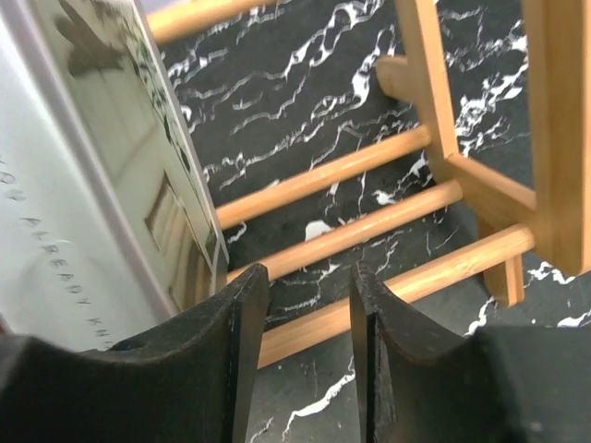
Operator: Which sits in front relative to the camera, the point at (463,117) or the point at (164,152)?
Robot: The point at (164,152).
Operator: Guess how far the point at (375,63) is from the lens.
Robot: Roughly 32.4 centimeters.
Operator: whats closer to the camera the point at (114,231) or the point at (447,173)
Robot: The point at (114,231).
